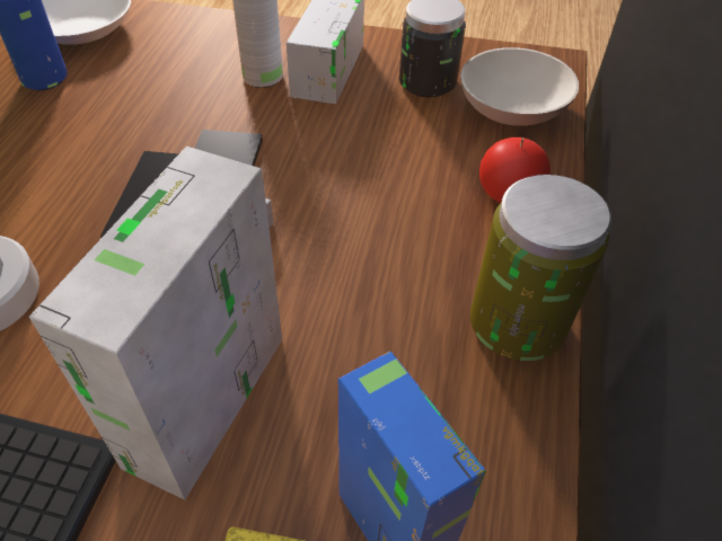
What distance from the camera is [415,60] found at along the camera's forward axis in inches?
31.56

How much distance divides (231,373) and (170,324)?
0.416 feet

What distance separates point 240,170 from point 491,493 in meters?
0.30

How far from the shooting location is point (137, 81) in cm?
85.6

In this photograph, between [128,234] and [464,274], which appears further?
[464,274]

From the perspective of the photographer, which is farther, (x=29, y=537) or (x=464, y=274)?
(x=464, y=274)

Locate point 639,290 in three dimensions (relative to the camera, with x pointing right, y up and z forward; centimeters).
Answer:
(22.4, -1.6, 55.0)

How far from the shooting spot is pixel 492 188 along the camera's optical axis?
68.7 cm

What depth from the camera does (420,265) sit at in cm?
65.9

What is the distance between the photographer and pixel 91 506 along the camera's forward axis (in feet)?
1.61

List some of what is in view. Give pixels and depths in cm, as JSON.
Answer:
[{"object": "box", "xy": [325, 49], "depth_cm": 77.3}, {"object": "bowl", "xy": [85, 18], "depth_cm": 95.1}, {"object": "jar", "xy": [431, 46], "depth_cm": 78.1}]

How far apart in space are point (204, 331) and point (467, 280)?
0.30m

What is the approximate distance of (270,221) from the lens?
2.238ft

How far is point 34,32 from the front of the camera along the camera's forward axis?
78.1 centimetres

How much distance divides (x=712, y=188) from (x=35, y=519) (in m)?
0.52

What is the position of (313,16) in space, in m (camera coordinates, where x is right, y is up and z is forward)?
(-0.060, 0.315, 0.818)

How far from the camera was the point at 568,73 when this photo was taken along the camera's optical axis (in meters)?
0.81
